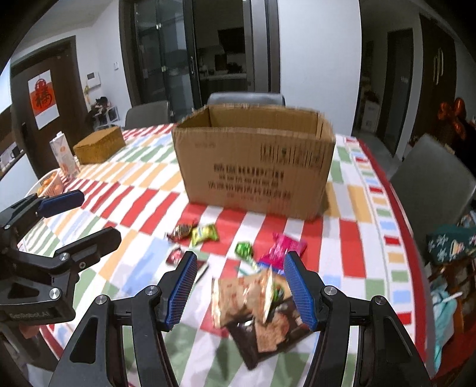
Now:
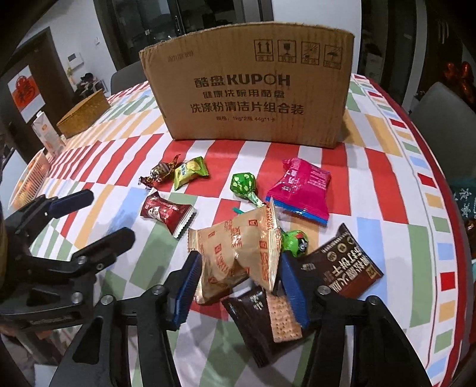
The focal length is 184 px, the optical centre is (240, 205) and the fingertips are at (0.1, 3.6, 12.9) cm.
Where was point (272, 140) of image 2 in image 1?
[267, 213]
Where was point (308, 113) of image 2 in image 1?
[294, 199]
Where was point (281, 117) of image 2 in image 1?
[274, 200]
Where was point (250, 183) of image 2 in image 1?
[249, 249]
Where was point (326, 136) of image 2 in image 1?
[307, 213]
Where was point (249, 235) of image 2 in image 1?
[254, 289]
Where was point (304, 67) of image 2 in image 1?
[294, 168]
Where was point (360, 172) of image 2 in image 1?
[331, 240]
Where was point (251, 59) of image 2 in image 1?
[257, 157]
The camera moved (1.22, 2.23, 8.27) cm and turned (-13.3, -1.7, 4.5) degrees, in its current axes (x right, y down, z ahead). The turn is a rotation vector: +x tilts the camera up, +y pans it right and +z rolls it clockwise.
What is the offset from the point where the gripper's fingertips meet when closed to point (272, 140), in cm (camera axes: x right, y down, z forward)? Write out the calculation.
In image 1: (267, 213)
Lens distortion: too large to triangulate
Depth: about 22.2 cm
Right of the camera: about 4.1 cm
Down from the camera: about -8.3 cm
Offset = (right, down, depth) - fingertips = (4.1, -8.3, 22.2) - (0.1, 3.6, 12.9) = (4.0, -11.9, 9.3) cm
Between the fingers? no
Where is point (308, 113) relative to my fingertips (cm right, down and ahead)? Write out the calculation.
In image 1: (294, 199)
Lens distortion: too large to triangulate
Depth: about 17.4 cm
Right of the camera: about 7.4 cm
Down from the camera: about -10.1 cm
Offset = (right, down, depth) - fingertips = (7.4, -10.1, 17.4) - (0.1, 3.6, 12.9) = (7.3, -13.7, 4.5) cm
Between the fingers? no
